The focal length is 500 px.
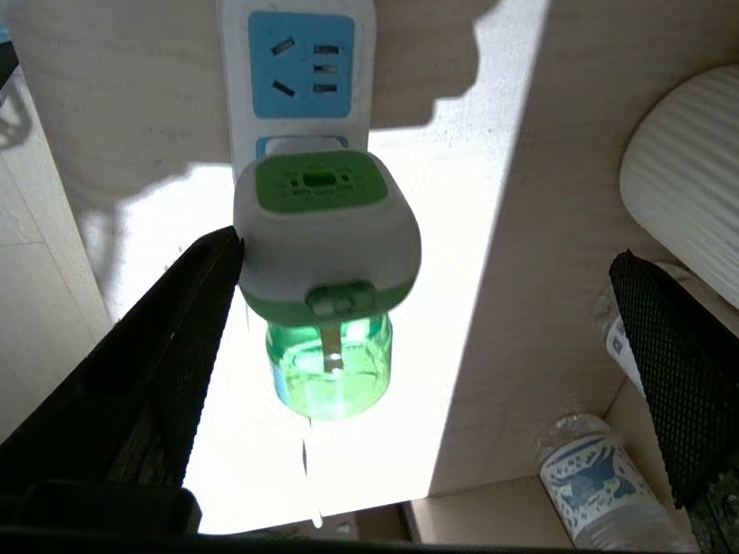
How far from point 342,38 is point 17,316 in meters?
1.35

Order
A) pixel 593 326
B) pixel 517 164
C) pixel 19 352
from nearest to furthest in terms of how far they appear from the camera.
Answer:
pixel 517 164
pixel 593 326
pixel 19 352

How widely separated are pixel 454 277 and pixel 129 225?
175 millimetres

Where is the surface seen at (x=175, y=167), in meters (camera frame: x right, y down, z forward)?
(-0.085, -0.048, 0.221)

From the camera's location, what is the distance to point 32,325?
1243 millimetres

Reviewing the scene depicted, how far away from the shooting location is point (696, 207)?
0.22 m

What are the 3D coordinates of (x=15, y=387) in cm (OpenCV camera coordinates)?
(-94.0, 29.3, 134.3)

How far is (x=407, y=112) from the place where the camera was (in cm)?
22.7

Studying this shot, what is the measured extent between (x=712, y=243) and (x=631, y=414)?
24.7 centimetres

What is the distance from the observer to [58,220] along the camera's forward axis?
1.10m

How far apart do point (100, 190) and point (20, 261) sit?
3.709 feet

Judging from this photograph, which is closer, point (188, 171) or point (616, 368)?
point (188, 171)

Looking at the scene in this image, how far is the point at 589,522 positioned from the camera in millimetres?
361

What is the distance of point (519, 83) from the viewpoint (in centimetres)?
23.0

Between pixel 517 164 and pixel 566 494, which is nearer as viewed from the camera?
pixel 517 164

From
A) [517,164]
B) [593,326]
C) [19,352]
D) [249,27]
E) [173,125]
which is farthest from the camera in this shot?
[19,352]

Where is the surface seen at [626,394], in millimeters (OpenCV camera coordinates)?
(217, 99, 411)

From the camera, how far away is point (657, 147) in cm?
23.9

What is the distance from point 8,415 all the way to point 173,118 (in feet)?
5.12

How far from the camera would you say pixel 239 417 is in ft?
1.07

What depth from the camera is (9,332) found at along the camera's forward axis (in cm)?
124.0

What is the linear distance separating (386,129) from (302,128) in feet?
0.18

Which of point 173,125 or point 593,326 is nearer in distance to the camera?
point 173,125
